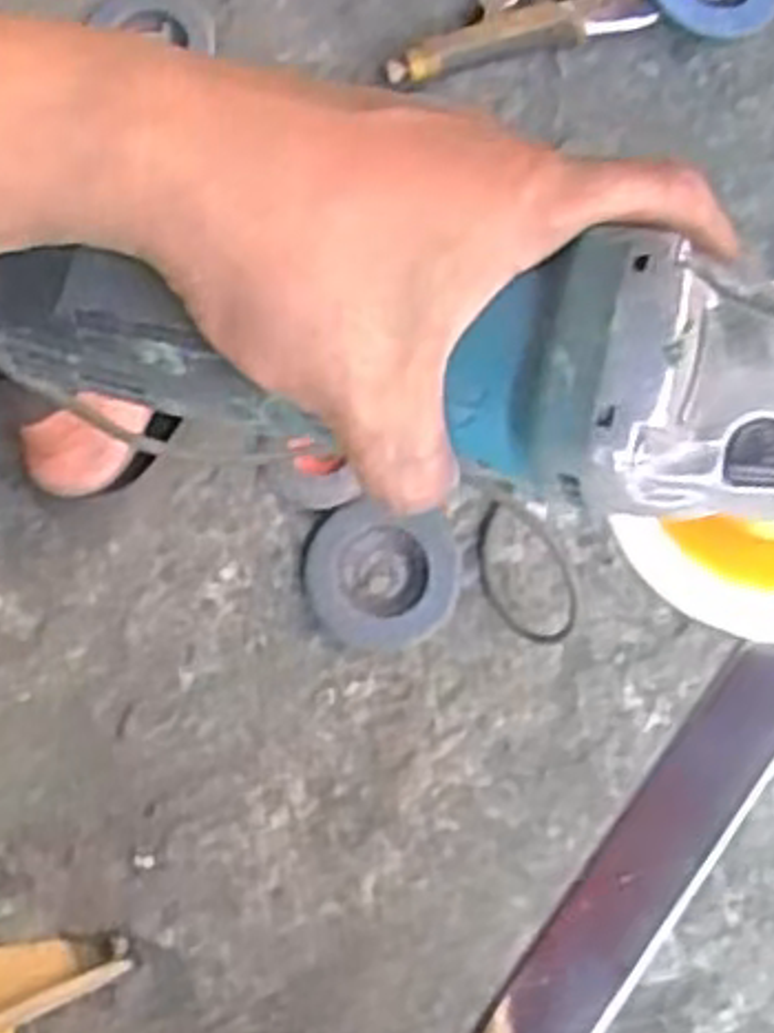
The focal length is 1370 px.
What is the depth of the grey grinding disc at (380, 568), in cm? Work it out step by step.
Edges: (300, 576), (462, 576)
Actual size ~ 9.9 cm
Size in the image = 462 - 300 = 162 px
Distance from the camera = focal length * actual size / size in the image = 1370 * 9.9 / 162 = 83.7 cm
